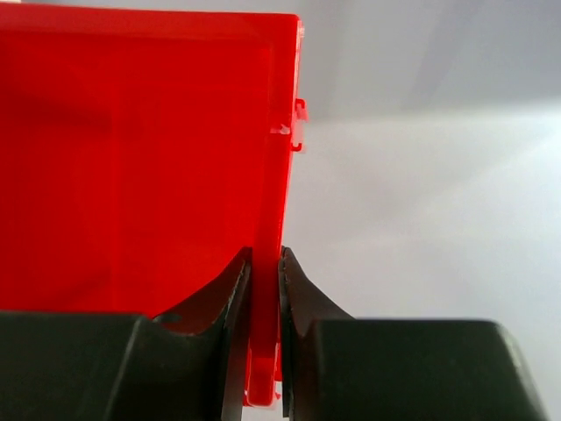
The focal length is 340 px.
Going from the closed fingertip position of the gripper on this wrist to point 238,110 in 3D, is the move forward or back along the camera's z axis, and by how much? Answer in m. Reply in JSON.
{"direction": "forward", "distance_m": 0.032}

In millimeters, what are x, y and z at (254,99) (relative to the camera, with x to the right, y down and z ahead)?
(-14, -61, 179)

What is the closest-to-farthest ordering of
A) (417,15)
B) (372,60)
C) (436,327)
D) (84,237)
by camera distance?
(436,327), (84,237), (417,15), (372,60)

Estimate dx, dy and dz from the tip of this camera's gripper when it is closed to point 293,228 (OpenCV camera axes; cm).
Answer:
(2.6, 0.3, 38.4)

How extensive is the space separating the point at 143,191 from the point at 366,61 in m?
0.448

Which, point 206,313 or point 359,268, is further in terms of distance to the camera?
point 359,268

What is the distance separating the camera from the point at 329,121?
23.97 inches

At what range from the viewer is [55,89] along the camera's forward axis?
0.488ft

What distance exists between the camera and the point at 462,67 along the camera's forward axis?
54.3 cm

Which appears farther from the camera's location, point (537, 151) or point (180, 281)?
point (537, 151)

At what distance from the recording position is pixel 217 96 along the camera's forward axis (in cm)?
17.8

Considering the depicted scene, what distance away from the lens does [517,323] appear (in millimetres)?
476

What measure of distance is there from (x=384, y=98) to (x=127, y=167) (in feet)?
1.675

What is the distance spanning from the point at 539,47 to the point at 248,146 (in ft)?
1.898

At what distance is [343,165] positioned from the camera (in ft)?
1.891

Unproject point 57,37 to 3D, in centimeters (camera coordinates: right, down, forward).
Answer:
(-7.9, -6.3, 12.0)

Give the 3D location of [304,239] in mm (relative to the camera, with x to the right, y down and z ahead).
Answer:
(36, 37, 526)

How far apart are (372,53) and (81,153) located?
18.15 inches

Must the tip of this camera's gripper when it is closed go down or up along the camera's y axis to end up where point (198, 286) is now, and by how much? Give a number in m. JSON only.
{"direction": "down", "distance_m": 0.026}

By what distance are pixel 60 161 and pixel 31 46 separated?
0.053m

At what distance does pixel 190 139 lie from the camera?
18.5cm

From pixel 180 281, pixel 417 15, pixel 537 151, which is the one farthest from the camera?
pixel 537 151

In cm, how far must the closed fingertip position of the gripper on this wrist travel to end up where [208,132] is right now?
7.8

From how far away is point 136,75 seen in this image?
161 mm

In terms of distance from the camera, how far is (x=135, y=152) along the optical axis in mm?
185
